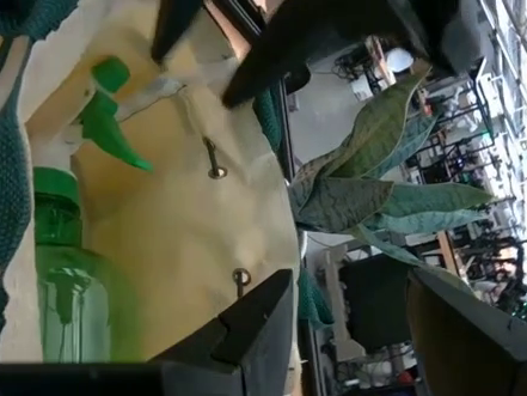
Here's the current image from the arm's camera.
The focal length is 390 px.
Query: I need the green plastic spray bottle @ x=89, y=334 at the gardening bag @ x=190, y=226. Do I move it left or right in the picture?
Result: Right
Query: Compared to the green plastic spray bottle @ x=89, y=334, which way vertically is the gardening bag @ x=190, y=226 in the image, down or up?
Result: Up
